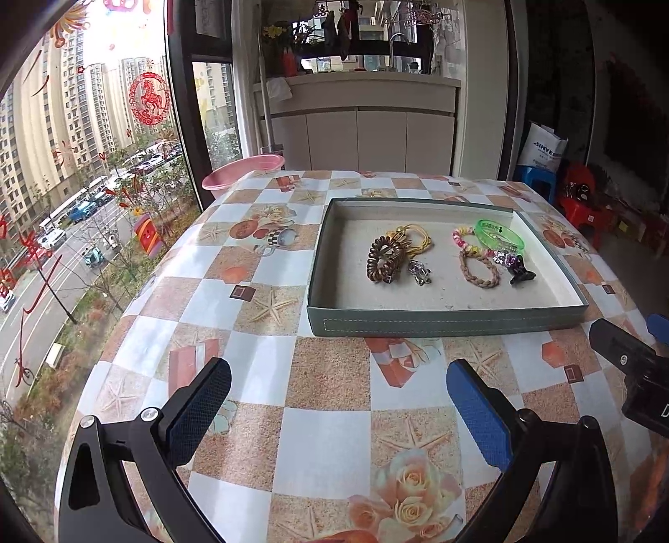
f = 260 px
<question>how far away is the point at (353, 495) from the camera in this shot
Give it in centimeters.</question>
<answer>12 centimetres.</answer>
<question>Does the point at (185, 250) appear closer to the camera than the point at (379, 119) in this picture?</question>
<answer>Yes.</answer>
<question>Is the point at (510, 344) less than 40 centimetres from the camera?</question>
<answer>Yes.</answer>
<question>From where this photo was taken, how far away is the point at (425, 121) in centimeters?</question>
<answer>120 centimetres.</answer>
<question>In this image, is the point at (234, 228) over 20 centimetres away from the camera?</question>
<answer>Yes.</answer>
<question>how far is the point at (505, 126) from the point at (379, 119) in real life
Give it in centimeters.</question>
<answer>75 centimetres.</answer>
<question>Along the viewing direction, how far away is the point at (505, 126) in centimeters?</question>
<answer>102 centimetres.</answer>
